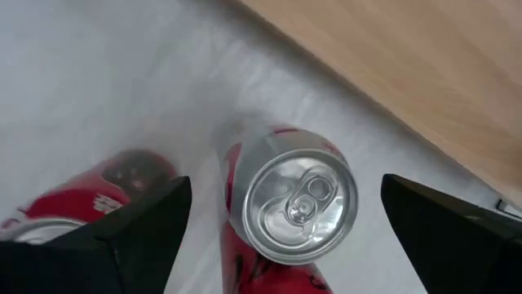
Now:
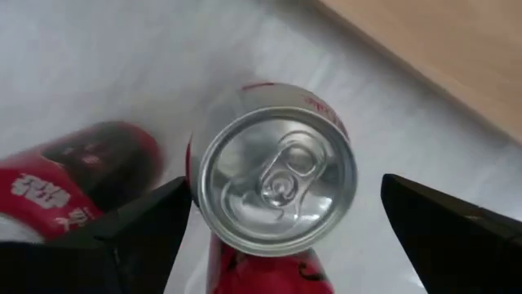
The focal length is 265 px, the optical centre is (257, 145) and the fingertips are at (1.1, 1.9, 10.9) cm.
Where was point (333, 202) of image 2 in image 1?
[341, 220]
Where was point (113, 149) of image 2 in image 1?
[149, 175]
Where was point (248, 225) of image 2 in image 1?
[276, 238]
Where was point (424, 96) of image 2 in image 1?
[402, 136]
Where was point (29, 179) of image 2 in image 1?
[104, 198]
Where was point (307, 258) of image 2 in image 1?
[313, 271]
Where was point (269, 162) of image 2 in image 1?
[296, 189]
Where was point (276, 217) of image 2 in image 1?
[298, 232]
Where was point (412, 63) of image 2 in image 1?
[392, 111]
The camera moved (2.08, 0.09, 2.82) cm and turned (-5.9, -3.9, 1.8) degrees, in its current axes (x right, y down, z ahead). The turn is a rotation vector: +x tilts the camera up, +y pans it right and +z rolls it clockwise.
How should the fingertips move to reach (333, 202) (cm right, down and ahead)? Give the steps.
In image 1: (341, 220)
Lens distortion: small
With the camera's turn undone = (341, 220) rotated by (5.9, 3.9, -1.8) degrees = (361, 190)
Shift in x = 361 - 333 = 28 px
Pixels from centre = 361 - 257 = 104 px
Depth = (focal length × move right - pixels from centre × move ahead) / shift = (265 × 2.08 - 104 × 2.82) / 28 = (551.2 - 293.28) / 28 = 257.92 / 28 = 9.2 cm
Right of the camera = (x - centre x) × depth / focal length = (333 - 257) × 9.2 / 265 = 2.6 cm
Down from the camera = (y - centre y) × depth / focal length = (202 - 145) × 9.2 / 265 = 2.0 cm
Offset = (right, down, depth) - fingertips = (2.6, 2.0, 9.2) - (1.1, 1.9, 10.9) = (1.5, 0.1, -1.7) cm
Between the fingers? yes
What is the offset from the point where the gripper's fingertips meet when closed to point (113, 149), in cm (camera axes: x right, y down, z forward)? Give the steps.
In image 1: (149, 175)
Lens distortion: small
With the camera's turn undone = (149, 175) rotated by (5.9, 3.9, -1.8) degrees = (171, 150)
Shift in x = 171 - 113 = 58 px
Pixels from centre = 171 - 257 = -86 px
Depth = (focal length × move right - pixels from centre × move ahead) / shift = (265 × 2.08 - (-86) × 2.82) / 58 = (551.2 - (-242.52)) / 58 = 793.72 / 58 = 13.7 cm
Right of the camera = (x - centre x) × depth / focal length = (113 - 257) × 13.7 / 265 = -7.4 cm
Down from the camera = (y - centre y) × depth / focal length = (149 - 145) × 13.7 / 265 = 0.2 cm
Offset = (right, down, depth) - fingertips = (-7.4, 0.2, 13.7) - (1.1, 1.9, 10.9) = (-8.5, -1.7, 2.8) cm
Between the fingers? no
